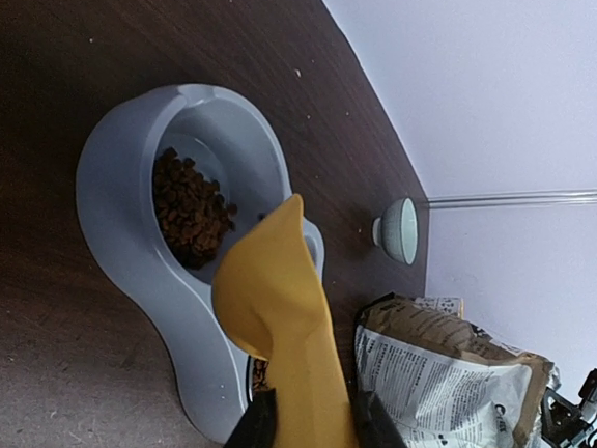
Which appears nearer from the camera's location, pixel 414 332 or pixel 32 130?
pixel 32 130

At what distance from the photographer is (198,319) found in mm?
199

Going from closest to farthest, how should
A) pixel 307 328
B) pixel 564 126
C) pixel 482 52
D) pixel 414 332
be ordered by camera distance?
pixel 307 328 → pixel 414 332 → pixel 482 52 → pixel 564 126

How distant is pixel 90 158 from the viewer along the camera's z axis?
0.174 metres

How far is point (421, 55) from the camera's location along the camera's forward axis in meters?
0.553

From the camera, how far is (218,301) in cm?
13.6

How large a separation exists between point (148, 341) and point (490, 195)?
1.031 m

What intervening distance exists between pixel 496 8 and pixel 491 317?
2.573 feet

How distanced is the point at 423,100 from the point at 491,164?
1.033 feet

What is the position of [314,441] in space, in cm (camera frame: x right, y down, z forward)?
(0.3, 5.2, 7.2)

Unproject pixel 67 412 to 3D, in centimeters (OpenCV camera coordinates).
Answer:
(-13.7, 11.0, 15.5)

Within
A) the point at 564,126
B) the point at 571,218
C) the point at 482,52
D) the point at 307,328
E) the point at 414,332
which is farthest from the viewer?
the point at 571,218

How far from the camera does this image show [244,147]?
258 mm

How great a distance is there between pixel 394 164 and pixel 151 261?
2.019 ft

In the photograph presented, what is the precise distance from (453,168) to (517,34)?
45.8cm

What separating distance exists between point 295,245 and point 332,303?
323 millimetres

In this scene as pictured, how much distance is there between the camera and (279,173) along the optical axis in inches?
10.53

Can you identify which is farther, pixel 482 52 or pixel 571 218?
pixel 571 218

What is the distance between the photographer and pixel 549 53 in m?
0.462

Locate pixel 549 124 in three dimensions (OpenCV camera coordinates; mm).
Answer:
(566, -226, 626)

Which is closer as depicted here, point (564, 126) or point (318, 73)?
point (318, 73)

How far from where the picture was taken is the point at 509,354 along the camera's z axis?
14.94 inches

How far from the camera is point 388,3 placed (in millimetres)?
467
